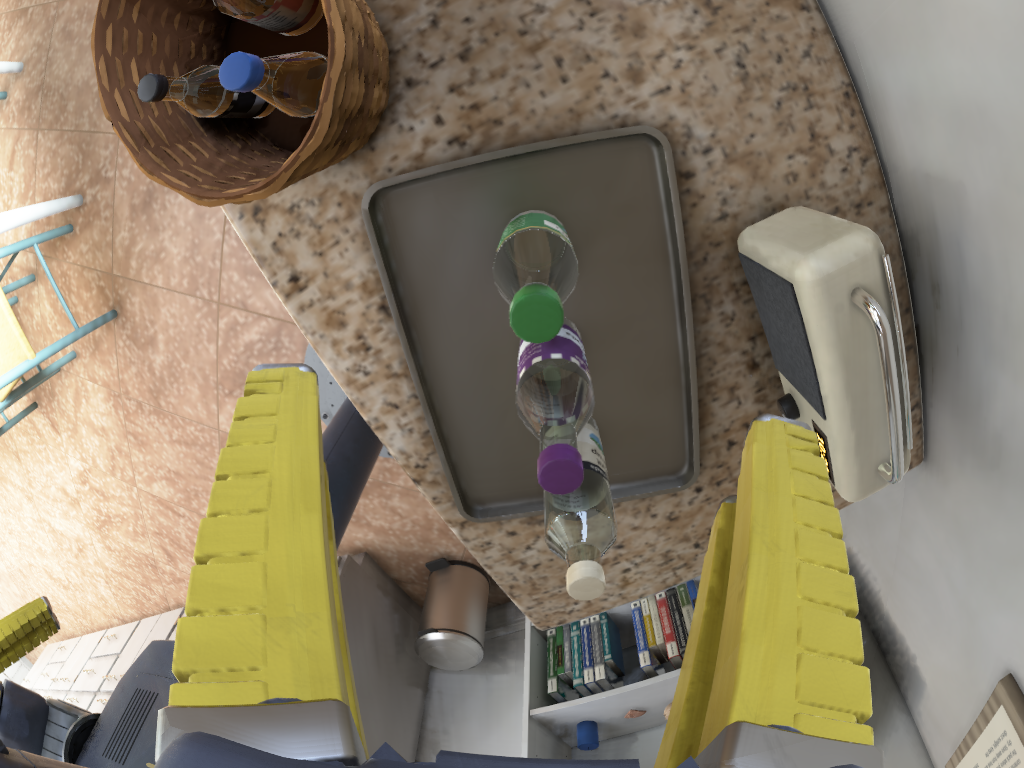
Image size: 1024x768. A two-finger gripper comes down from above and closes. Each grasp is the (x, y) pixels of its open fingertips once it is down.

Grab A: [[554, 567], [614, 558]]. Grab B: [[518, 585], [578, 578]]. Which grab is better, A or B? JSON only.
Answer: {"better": "A", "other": "finger_hits_object"}

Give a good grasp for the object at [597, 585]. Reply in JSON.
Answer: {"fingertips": [[551, 561], [614, 554]]}

